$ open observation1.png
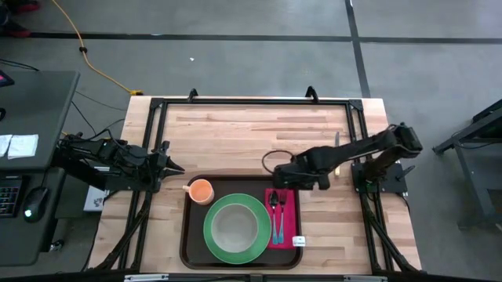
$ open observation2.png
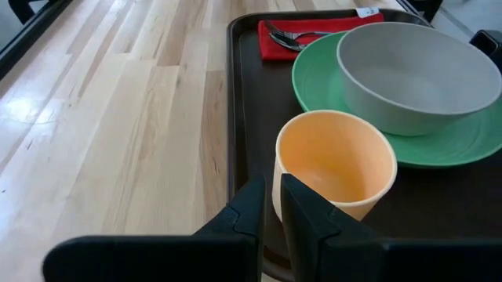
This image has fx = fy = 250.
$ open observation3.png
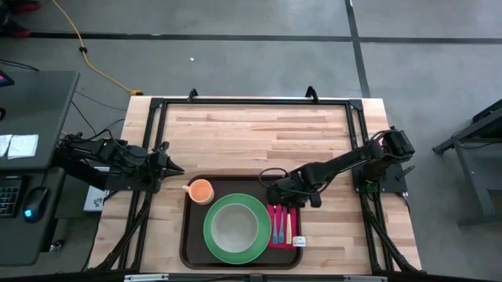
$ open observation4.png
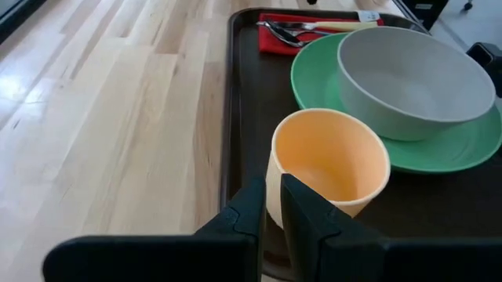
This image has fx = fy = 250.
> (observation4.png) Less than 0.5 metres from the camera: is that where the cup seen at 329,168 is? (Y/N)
Y
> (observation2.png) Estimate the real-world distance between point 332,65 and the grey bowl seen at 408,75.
Just about 0.104 metres.
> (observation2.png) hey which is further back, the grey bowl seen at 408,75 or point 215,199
Probably the grey bowl seen at 408,75.
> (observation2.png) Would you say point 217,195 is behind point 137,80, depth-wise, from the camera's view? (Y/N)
N
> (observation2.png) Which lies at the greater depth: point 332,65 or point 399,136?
Point 332,65 lies farther out.
